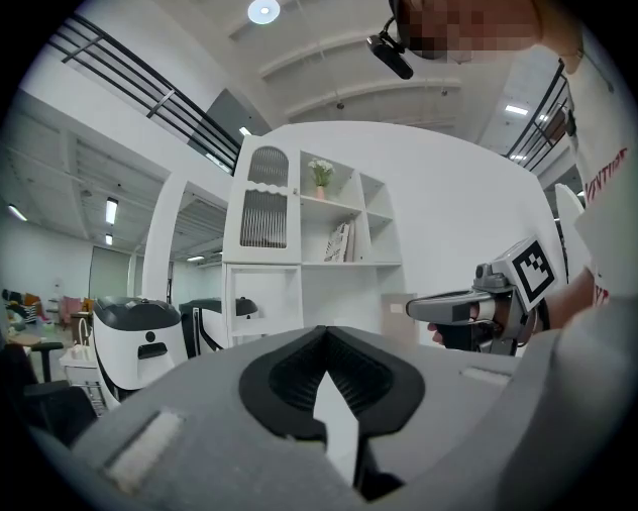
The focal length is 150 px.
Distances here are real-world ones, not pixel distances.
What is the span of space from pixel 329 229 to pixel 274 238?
514 mm

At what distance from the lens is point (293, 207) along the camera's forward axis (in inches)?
25.85

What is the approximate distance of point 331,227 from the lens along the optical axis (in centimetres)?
104.0

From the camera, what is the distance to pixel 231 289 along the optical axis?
0.518m

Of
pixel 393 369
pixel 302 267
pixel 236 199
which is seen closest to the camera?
pixel 393 369

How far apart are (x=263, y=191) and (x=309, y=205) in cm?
24.6

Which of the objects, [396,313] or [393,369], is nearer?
[393,369]

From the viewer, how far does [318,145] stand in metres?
1.554

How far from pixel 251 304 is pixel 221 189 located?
65.45 inches

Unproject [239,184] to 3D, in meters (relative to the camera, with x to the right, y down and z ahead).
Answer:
(-0.332, -0.298, 0.564)

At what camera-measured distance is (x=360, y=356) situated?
2.76 inches

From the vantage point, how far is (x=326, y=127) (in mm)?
1632

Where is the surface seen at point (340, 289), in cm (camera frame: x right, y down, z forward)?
(16.4, 25.6, 112.5)

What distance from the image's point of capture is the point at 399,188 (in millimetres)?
996

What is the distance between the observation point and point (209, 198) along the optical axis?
5.951 ft

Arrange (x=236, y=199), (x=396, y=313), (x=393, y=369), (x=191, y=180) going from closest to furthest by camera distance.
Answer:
1. (x=393, y=369)
2. (x=236, y=199)
3. (x=396, y=313)
4. (x=191, y=180)

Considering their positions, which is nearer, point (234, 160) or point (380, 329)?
point (380, 329)

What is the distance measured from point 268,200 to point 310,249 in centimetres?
42.6

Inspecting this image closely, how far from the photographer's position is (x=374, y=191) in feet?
3.688

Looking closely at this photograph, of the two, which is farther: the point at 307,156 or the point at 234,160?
the point at 234,160

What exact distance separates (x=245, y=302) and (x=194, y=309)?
0.448 metres

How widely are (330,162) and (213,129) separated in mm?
2589

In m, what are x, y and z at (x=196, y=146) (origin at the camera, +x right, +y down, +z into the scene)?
(-1.837, -1.615, 1.620)
